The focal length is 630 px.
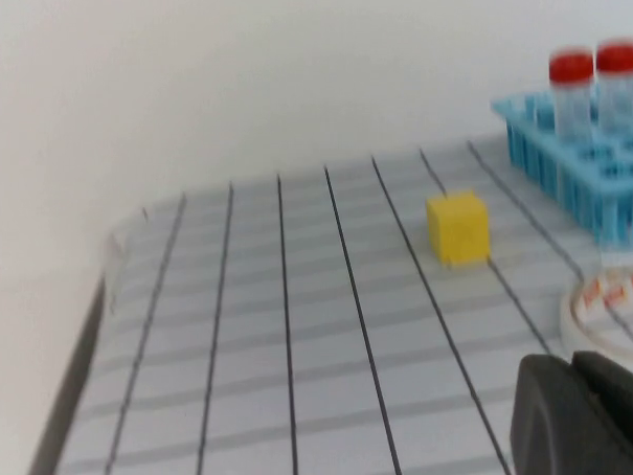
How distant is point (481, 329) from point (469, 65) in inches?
12.73

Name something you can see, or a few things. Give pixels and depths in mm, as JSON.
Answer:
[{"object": "rack", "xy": [592, 174], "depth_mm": 444}]

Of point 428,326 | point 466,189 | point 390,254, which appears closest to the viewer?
point 428,326

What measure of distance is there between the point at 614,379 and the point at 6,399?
0.441m

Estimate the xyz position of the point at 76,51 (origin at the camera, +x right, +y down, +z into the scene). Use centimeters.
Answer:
(-21.7, -16.8, 58.5)

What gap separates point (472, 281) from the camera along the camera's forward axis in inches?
17.82

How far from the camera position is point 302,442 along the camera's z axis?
0.338 meters

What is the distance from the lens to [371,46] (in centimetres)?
61.0

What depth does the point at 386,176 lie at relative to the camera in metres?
0.646

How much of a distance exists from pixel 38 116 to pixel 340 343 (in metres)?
0.385

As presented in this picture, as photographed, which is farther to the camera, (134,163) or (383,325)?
(134,163)

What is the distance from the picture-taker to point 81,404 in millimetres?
391

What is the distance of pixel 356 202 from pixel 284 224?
7.4 centimetres

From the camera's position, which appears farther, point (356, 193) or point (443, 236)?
point (356, 193)

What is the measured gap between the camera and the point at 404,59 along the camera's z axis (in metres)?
0.619

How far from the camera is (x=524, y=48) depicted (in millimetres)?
627

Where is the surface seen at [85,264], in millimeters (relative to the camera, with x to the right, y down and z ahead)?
(-242, 28, 673)

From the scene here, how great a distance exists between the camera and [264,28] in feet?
1.945
